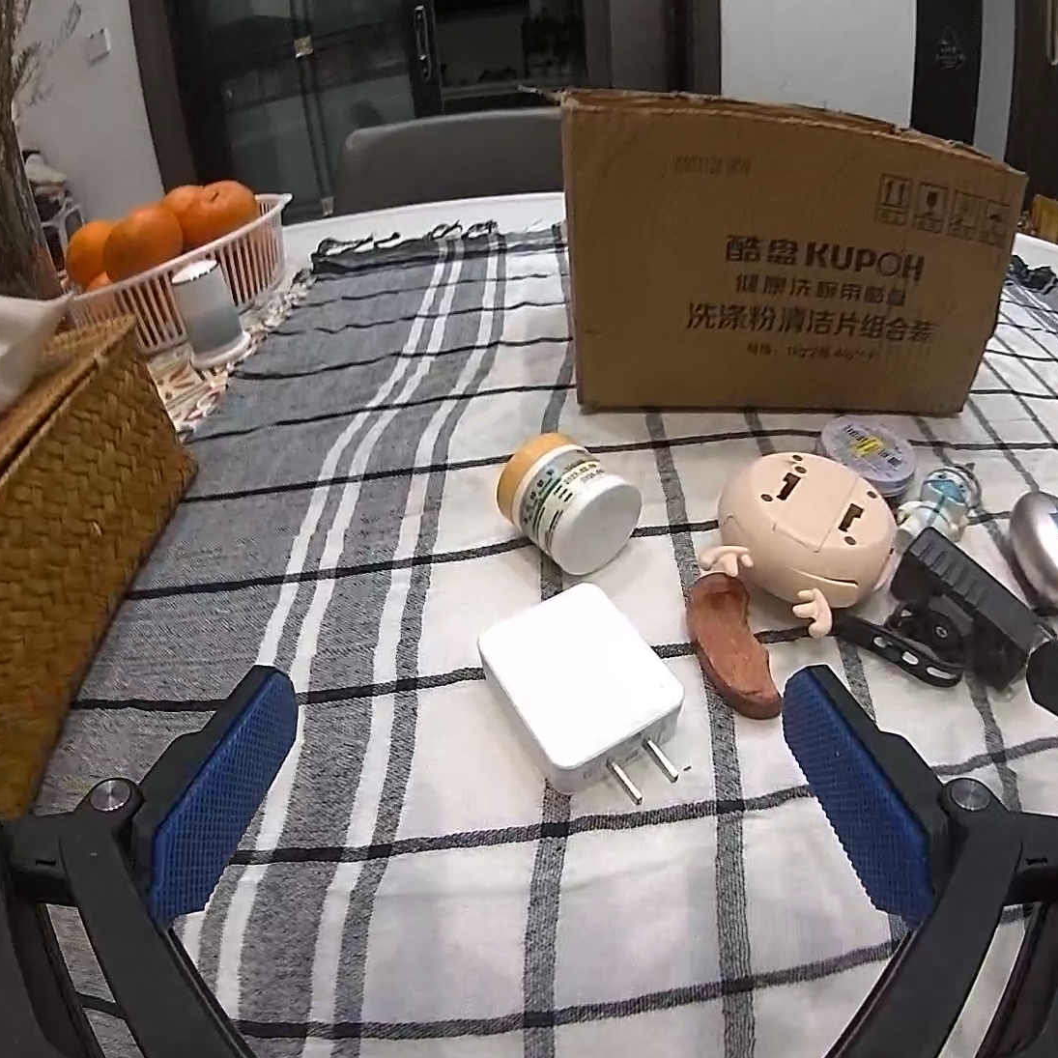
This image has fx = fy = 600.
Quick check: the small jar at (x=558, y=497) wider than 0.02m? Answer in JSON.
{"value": true}
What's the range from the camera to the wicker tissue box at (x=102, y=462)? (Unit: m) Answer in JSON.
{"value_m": 0.207}
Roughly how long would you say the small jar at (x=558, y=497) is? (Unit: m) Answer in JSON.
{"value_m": 0.052}
